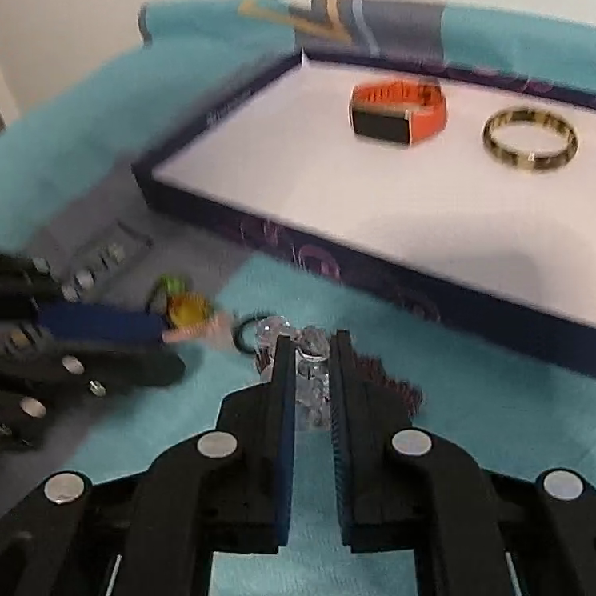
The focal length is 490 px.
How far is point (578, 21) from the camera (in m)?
0.32
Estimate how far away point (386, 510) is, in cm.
6.9
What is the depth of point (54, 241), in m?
0.30
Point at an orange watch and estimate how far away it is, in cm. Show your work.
Position in the image: (392, 110)
Edges: (350, 112), (446, 112)
Size in pixels = 446 - 350 = 96 px
True size ~ 6.2 cm
Depth = focal length * true size / size in pixels = 490 * 6.2 / 96 = 31.6 cm
